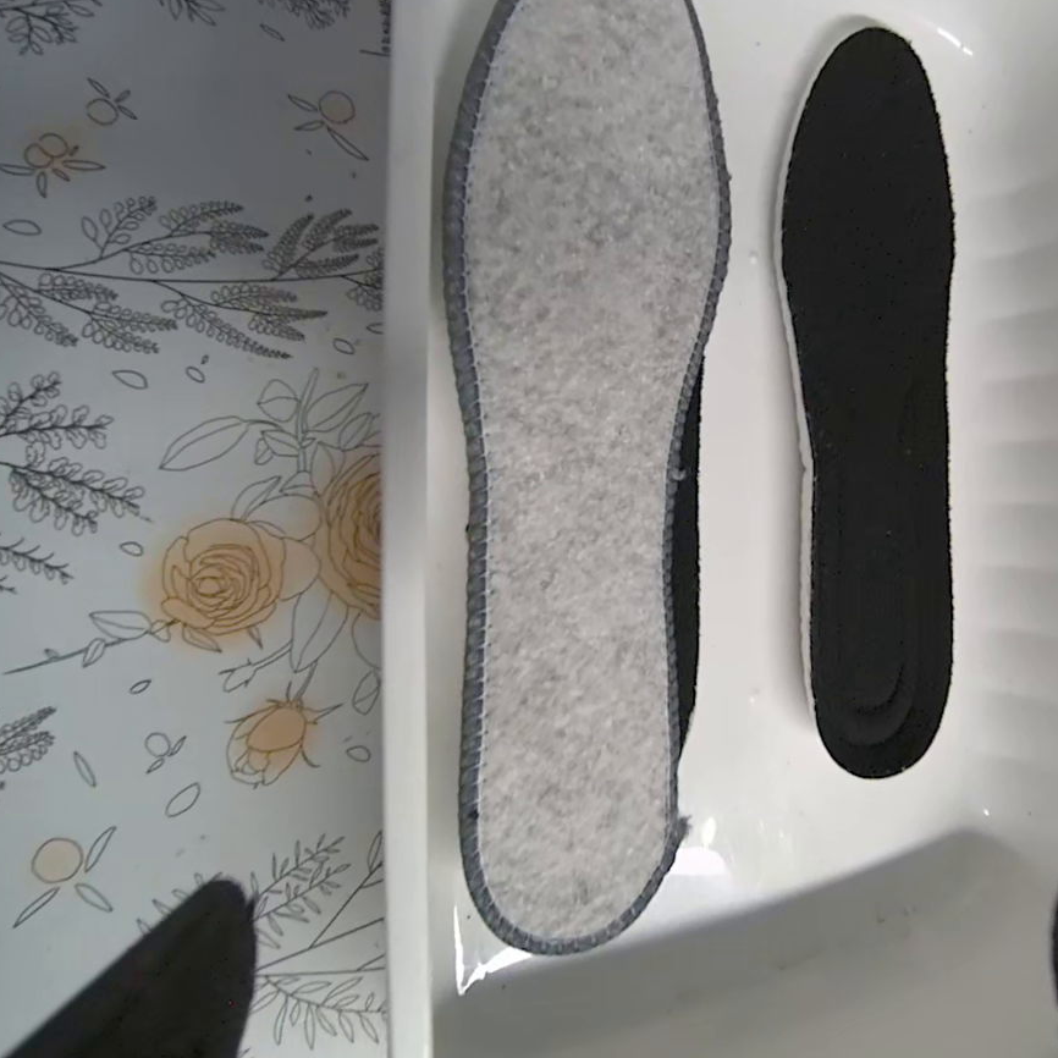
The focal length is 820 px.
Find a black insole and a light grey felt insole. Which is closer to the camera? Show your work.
Black insole: pixel (875, 402), depth: about 27.6 cm
Light grey felt insole: pixel (583, 428), depth: about 21.6 cm
Depths: 21.6 < 27.6
Closer to the camera: light grey felt insole
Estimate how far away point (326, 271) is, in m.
0.21
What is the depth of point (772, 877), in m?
0.27
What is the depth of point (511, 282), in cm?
21.3
